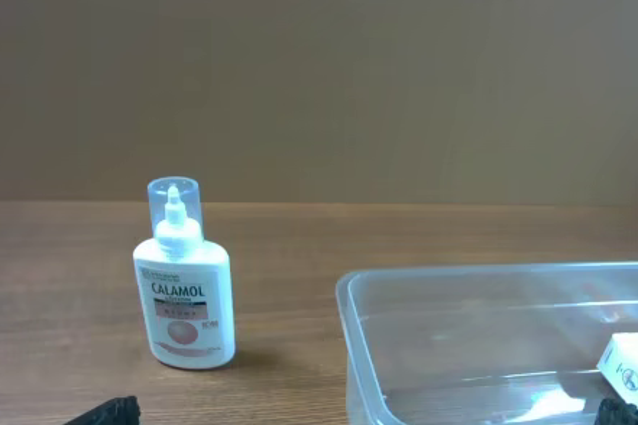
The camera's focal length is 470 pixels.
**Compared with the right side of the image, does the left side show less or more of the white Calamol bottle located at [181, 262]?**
more

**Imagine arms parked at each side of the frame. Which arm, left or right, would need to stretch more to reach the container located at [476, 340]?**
left

